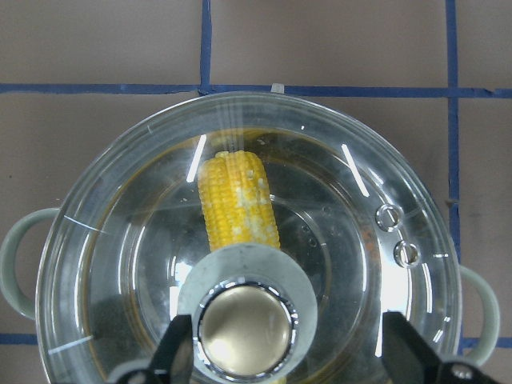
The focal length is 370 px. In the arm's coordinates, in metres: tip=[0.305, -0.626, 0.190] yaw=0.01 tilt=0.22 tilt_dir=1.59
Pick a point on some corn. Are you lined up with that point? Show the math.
Corn: pixel (238, 201)
Going straight down, the gripper lands at: (285, 328)
Gap right in the image ≈ -0.026 m
Gap up in the image ≈ 0.064 m
Image right, in the arm's axes = (cos(yaw), sin(yaw)) = (cos(0.01), sin(0.01)) = (1.000, 0.010)
Image up, in the arm's axes = (-sin(yaw), cos(yaw)) = (-0.010, 1.000)
Move = gap right × image right + gap up × image up = -0.026 × (1.000, 0.010) + 0.064 × (-0.010, 1.000) = (-0.027, 0.064) m
New position = tip + move = (0.305, -0.626) + (-0.027, 0.064) = (0.278, -0.562) m
Distance to move = √((-0.027)² + 0.064²) = 0.069 m
Lined up (within 0.02 m)? 0.069 ≥ 0.02, so no
